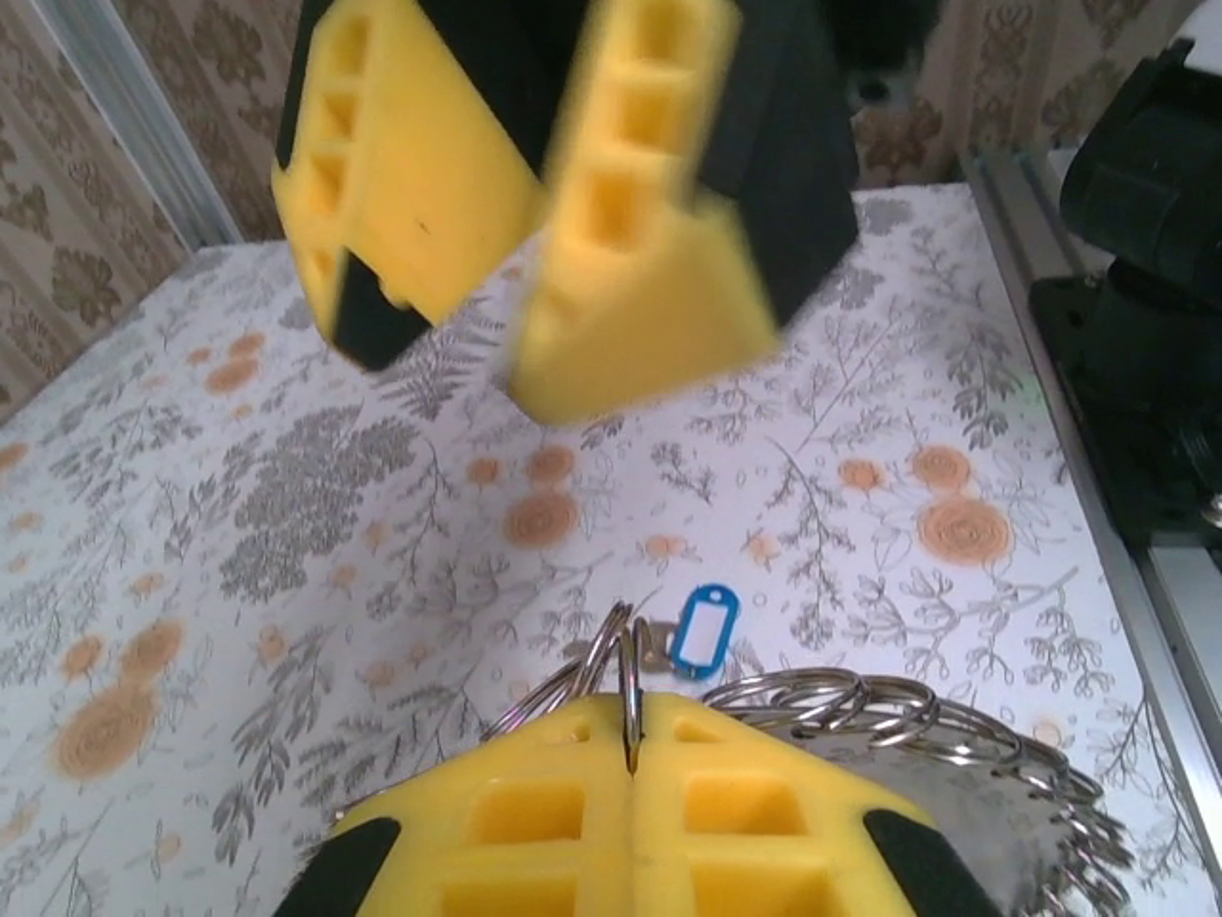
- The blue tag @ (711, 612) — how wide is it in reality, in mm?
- 22 mm
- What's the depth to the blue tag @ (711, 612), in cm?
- 32.5 cm
